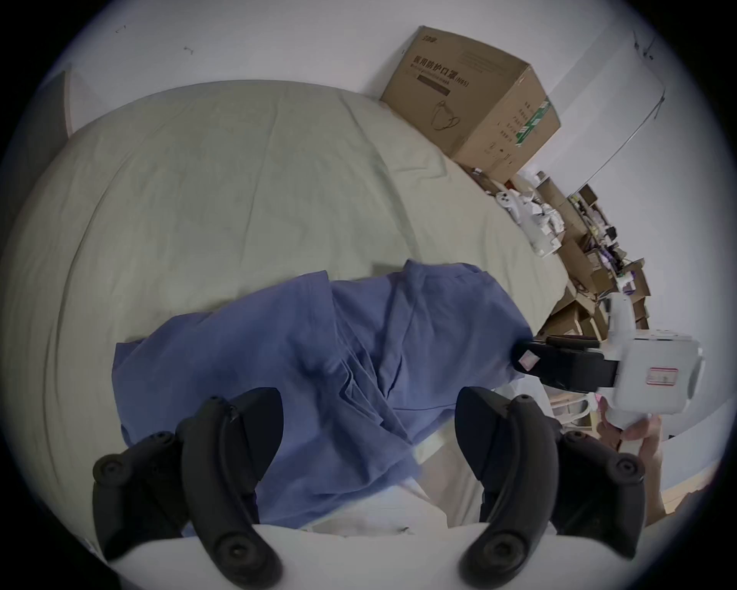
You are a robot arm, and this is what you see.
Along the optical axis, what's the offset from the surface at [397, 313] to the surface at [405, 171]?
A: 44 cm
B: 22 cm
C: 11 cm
B
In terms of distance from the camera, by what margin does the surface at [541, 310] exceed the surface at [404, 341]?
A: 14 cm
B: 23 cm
B
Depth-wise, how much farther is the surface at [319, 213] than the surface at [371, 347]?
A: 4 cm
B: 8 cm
B
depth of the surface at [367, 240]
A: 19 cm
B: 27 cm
B
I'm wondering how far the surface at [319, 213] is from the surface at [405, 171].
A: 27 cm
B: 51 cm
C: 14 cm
A
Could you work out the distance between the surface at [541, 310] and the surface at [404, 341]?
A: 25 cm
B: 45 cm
B
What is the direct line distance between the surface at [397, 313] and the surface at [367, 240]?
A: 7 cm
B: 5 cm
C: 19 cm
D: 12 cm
D
